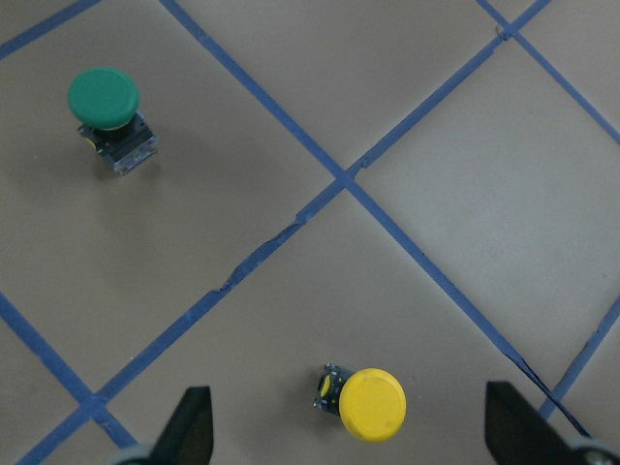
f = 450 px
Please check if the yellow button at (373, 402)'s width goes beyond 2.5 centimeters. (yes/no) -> Yes
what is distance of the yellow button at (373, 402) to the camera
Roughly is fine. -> I'd say 10 inches.
